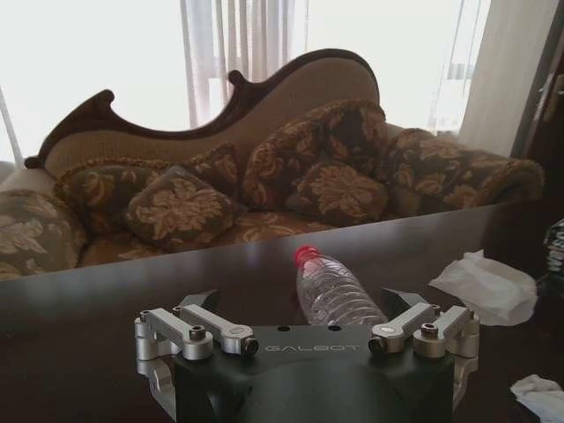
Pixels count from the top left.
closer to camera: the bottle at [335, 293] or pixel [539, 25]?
the bottle at [335, 293]
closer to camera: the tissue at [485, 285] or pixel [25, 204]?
the tissue at [485, 285]
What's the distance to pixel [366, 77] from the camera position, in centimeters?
172.1 centimeters
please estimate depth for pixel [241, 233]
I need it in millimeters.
1268 millimeters
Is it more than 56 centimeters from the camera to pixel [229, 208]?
yes
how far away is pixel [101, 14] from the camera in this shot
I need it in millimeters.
1723 millimeters
